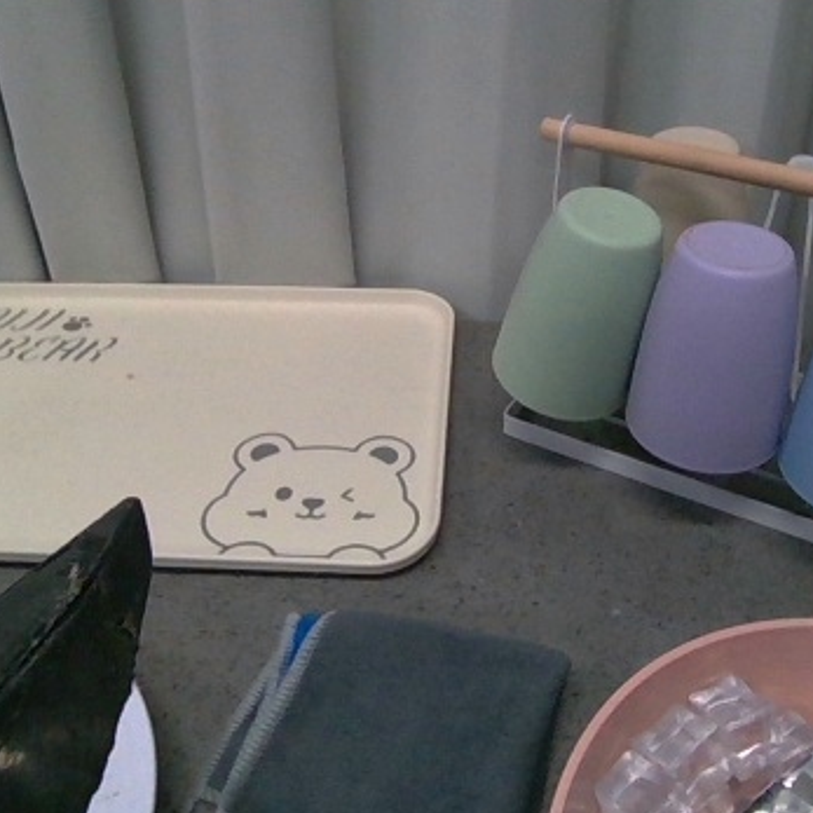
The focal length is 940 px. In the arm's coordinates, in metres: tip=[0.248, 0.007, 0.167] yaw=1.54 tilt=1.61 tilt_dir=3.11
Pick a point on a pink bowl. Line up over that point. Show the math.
Pink bowl: pixel (647, 701)
Going straight down, the gripper lands: below the picture
Gap right in the picture ≈ 0.055 m
Gap up in the picture ≈ 0.132 m
Picture right, in the arm's axes = (cos(yaw), sin(yaw)) = (cos(1.54), sin(1.54)) = (0.031, 1.000)
Picture up, in the arm's axes = (-sin(yaw), cos(yaw)) = (-1.000, 0.031)
Move = gap right × picture right + gap up × picture up = 0.055 × (0.031, 1.000) + 0.132 × (-1.000, 0.031) = (-0.130, 0.059) m
New position = tip + move = (0.248, 0.007) + (-0.130, 0.059) = (0.118, 0.066) m
Distance to move = √((-0.130)² + 0.059²) = 0.143 m
Already lined up (within 0.02 m)? 0.143 ≥ 0.02, so no
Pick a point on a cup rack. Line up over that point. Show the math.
Cup rack: pixel (793, 176)
Going straight down, the gripper lands: below the picture
Gap right in the picture ≈ 0.173 m
Gap up in the picture ≈ 0.387 m
Picture right, in the arm's axes = (cos(yaw), sin(yaw)) = (cos(1.54), sin(1.54)) = (0.031, 1.000)
Picture up, in the arm's axes = (-sin(yaw), cos(yaw)) = (-1.000, 0.031)
Move = gap right × picture right + gap up × picture up = 0.173 × (0.031, 1.000) + 0.387 × (-1.000, 0.031) = (-0.382, 0.185) m
New position = tip + move = (0.248, 0.007) + (-0.382, 0.185) = (-0.134, 0.192) m
Distance to move = √((-0.382)² + 0.185²) = 0.424 m
Already lined up (within 0.02 m)? 0.424 ≥ 0.02, so no
